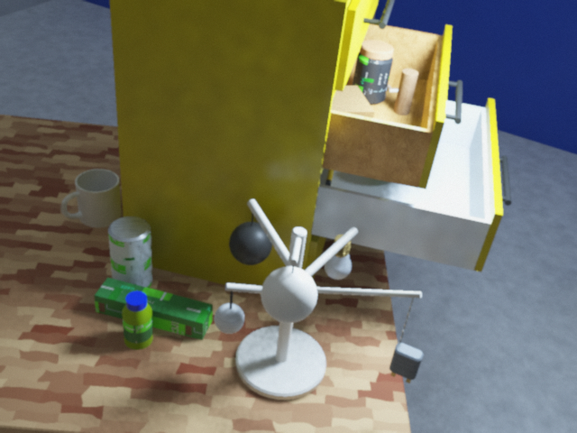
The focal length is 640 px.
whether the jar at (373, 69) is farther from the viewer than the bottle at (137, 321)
yes
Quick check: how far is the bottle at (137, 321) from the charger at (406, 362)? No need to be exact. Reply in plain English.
A straight line from the bottle at (137, 321) to the charger at (406, 362) would be 39 cm long.
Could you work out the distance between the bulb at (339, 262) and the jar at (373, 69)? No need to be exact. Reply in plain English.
A string stretched from the bulb at (339, 262) to the jar at (373, 69) would measure 35 cm.
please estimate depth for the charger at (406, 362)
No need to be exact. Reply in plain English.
The distance between the camera and the charger at (406, 362) comes out to 85 cm.
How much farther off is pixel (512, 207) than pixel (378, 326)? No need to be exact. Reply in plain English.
Pixel (512, 207) sits deeper in the scene than pixel (378, 326), by 206 cm.
